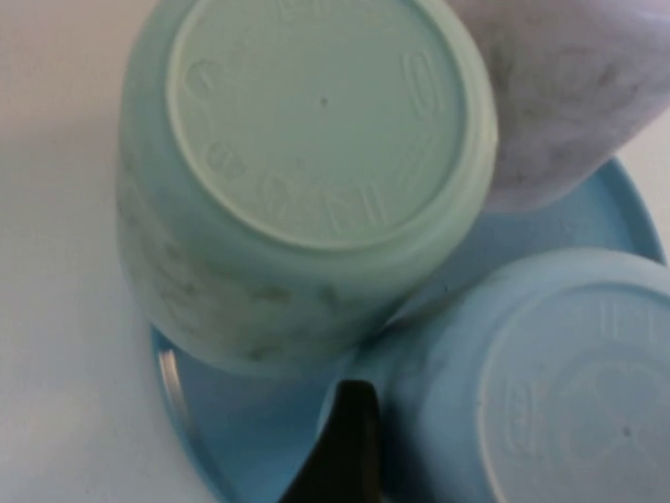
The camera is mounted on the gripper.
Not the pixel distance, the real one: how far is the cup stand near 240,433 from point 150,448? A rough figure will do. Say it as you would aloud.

three centimetres

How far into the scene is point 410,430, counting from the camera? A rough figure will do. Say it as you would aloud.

ten centimetres

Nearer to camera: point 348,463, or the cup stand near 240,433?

point 348,463

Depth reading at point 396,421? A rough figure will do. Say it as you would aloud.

ten centimetres

